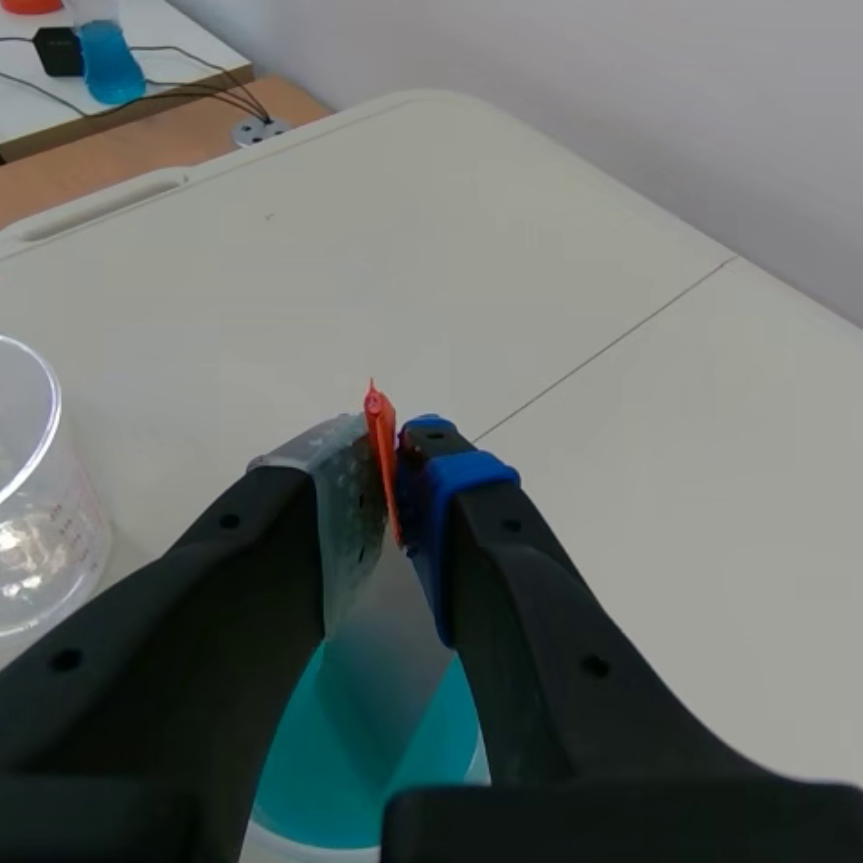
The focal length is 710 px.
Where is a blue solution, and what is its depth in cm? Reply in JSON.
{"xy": [115, 81], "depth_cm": 84.3}
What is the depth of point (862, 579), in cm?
29.4
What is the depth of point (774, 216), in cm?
53.4
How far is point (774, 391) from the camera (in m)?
0.35
